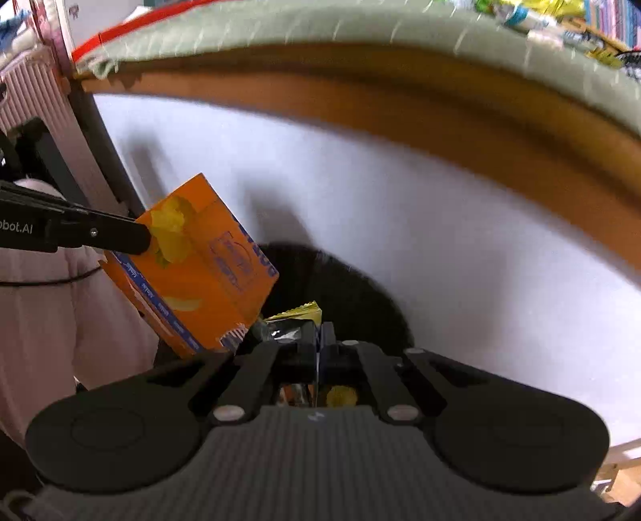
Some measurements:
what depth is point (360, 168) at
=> 22 centimetres
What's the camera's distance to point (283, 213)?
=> 33 centimetres
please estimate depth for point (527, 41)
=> 7 centimetres
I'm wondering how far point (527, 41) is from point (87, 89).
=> 80 centimetres
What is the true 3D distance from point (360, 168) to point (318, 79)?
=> 8 centimetres
